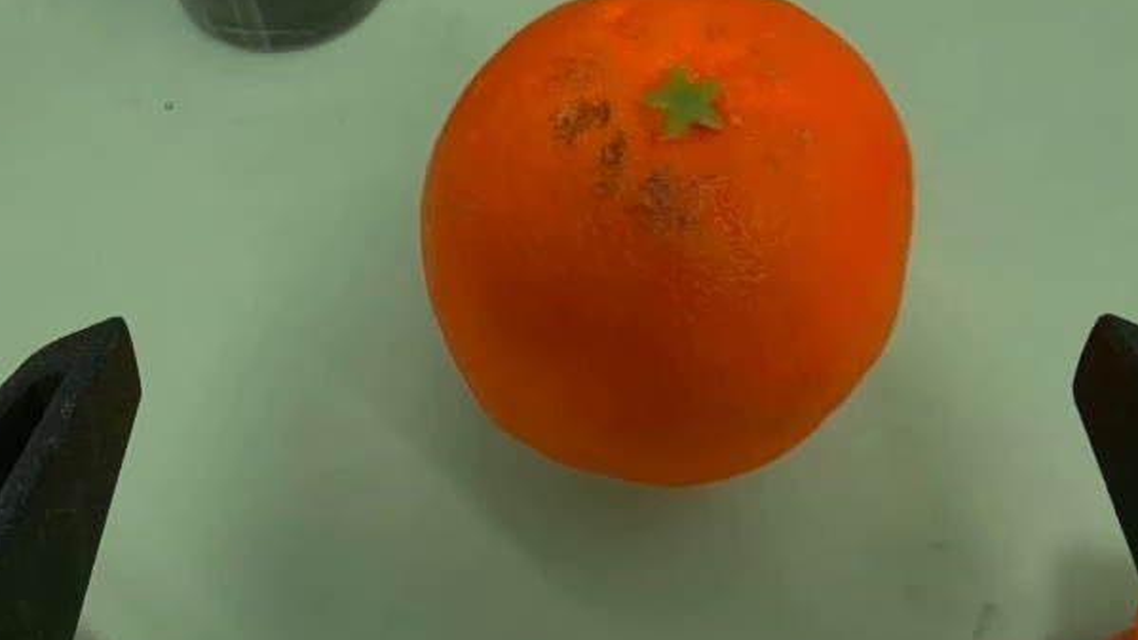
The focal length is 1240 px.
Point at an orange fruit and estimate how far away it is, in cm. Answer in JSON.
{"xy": [667, 206], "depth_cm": 15.5}
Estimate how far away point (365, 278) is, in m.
0.237
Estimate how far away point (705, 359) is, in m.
0.160
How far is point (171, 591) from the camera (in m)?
0.216
